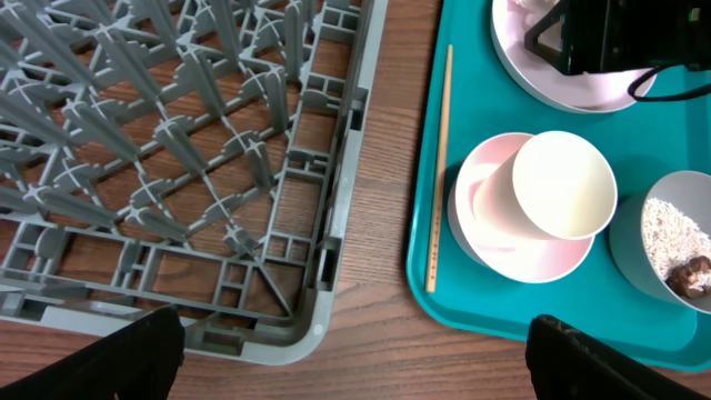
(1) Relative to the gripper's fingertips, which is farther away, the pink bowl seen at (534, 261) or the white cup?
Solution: The pink bowl
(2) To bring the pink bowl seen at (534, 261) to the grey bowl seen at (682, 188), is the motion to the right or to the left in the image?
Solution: Right
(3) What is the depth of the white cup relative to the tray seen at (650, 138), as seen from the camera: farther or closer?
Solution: Closer
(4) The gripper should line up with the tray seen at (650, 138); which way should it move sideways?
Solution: Right
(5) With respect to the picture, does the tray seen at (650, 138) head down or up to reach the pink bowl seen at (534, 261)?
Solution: Down
